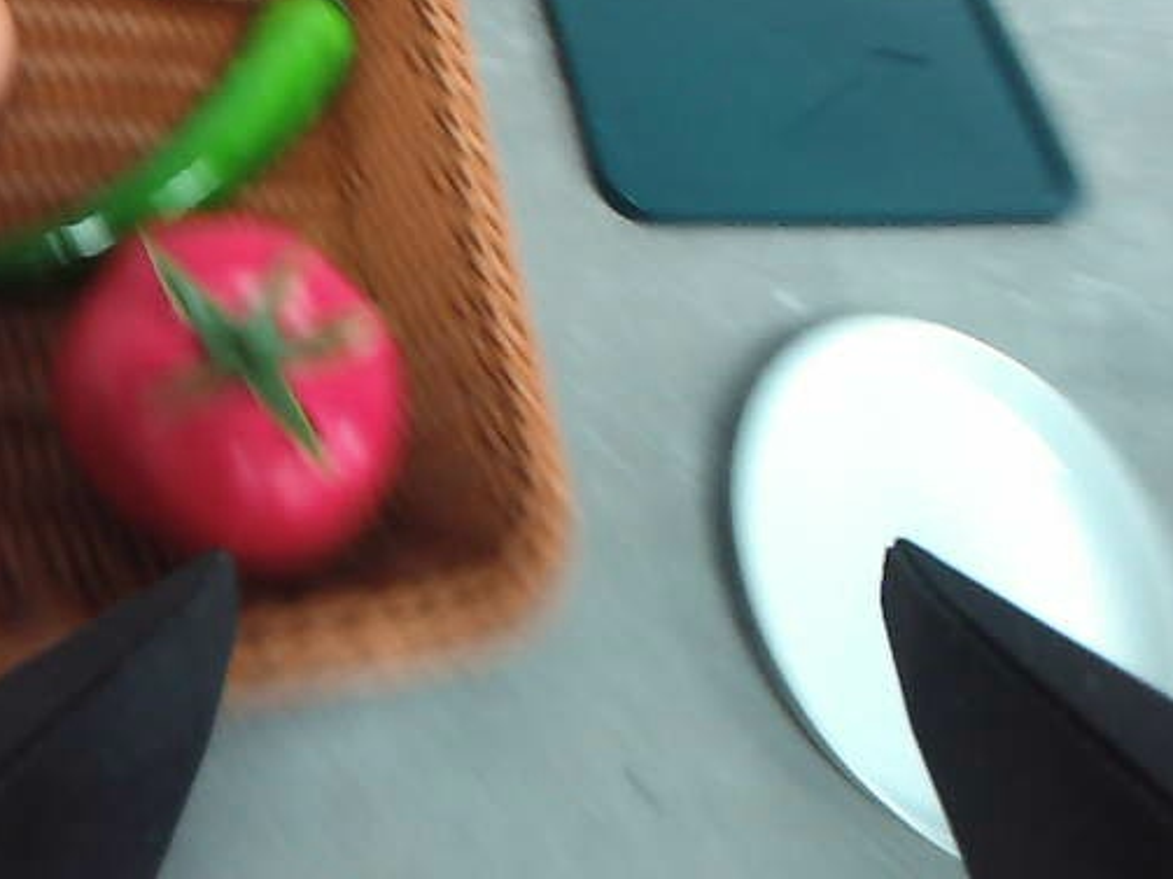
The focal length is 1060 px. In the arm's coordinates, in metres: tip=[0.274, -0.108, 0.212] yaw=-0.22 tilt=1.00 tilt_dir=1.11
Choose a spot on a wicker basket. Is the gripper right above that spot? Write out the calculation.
Wicker basket: pixel (476, 341)
Spot straight below the gripper: (306, 833)
Gap right in the image ≈ 0.021 m
Gap up in the image ≈ 0.114 m
Image right, in the arm's axes = (cos(yaw), sin(yaw)) = (cos(-0.22), sin(-0.22)) = (0.976, -0.218)
Image up, in the arm's axes = (-sin(yaw), cos(yaw)) = (0.218, 0.976)
Move = gap right * image right + gap up * image up = 0.021 * (0.976, -0.218) + 0.114 * (0.218, 0.976) = (0.045, 0.107) m
Target = tip + move = (0.274, -0.108) + (0.045, 0.107) = (0.319, -0.001) m
Distance to move = sqrt(0.045^2 + 0.107^2) = 0.116 m
Lined up (within 0.02 m)? 0.116 >= 0.02, so no
